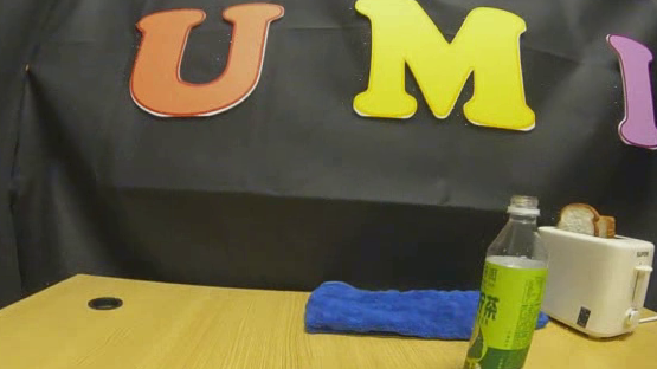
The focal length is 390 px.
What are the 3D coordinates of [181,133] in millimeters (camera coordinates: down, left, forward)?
(-120, 277, 683)

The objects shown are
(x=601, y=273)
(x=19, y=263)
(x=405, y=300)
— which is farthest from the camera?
(x=19, y=263)

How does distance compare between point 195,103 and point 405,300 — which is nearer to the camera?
point 405,300

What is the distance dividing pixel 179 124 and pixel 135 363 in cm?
51.8

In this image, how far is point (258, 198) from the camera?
0.654 meters

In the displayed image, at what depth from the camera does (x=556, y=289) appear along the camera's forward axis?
1.620 feet

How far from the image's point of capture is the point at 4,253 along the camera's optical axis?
0.588m

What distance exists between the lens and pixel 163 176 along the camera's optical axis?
2.175 ft

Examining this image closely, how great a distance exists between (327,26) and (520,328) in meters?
0.685

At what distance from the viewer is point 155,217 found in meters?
0.658

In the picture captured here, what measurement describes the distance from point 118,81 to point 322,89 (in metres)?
0.433

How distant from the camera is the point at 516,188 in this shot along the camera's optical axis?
651 mm

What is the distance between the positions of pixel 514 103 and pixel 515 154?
11.6 centimetres

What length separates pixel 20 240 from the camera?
629 mm

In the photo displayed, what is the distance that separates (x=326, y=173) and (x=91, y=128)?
50.2cm

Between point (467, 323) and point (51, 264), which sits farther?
point (51, 264)

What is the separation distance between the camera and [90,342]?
1.101ft

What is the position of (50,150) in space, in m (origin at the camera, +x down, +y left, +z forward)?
(-0.114, 0.610, 0.677)

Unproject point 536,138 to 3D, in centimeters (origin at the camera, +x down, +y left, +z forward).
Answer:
(-11.6, -40.5, 65.8)

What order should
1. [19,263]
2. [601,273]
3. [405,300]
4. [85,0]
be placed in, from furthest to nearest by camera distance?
[85,0] → [19,263] → [405,300] → [601,273]

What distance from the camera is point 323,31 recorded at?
0.708m

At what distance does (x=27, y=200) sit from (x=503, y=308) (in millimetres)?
887

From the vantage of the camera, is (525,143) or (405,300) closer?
(405,300)
